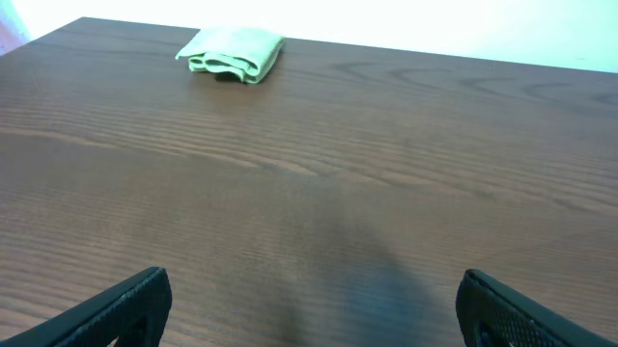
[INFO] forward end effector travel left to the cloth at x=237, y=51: 15.6 inches
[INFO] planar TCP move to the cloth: Left 4.1 inches; up 1.3 inches
